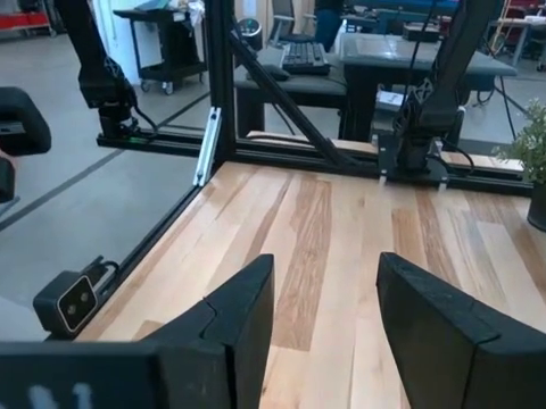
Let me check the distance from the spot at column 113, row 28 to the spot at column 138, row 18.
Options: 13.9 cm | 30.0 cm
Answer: 30.0 cm
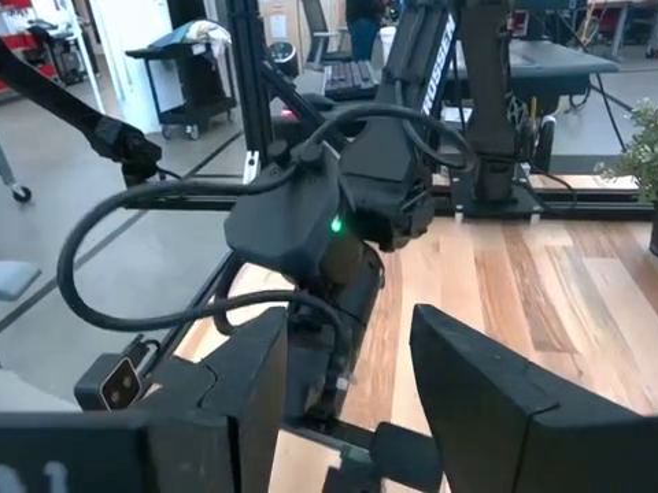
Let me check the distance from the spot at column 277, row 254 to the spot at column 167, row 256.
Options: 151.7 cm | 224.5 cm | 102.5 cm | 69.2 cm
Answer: 224.5 cm
